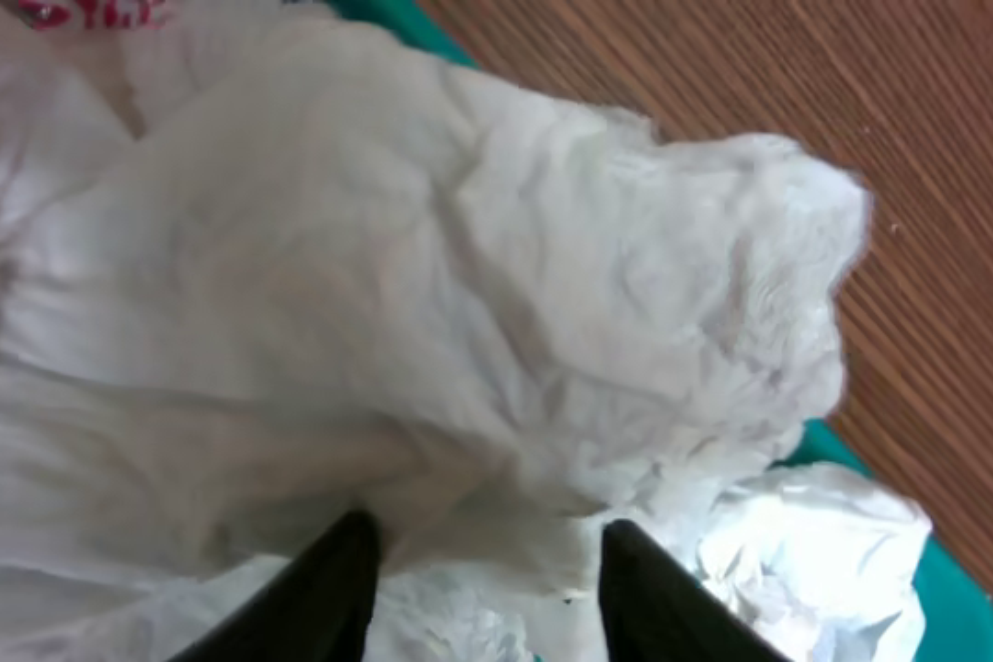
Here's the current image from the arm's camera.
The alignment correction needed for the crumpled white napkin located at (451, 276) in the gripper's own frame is 1 cm left and 4 cm up.
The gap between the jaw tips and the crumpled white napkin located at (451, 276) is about 4 cm.
